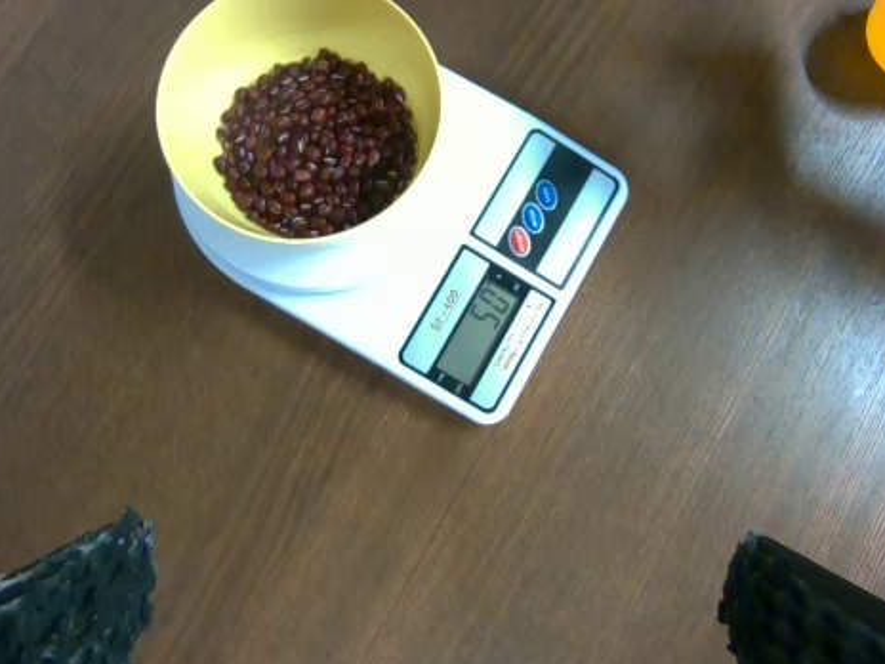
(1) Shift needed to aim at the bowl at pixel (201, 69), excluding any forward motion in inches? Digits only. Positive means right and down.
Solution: -4.3, -2.4
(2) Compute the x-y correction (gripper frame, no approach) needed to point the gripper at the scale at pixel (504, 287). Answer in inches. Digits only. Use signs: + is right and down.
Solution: 1.1, 1.6
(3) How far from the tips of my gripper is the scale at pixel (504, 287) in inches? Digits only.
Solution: 9.1
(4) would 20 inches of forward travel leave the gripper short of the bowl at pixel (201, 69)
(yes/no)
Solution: no
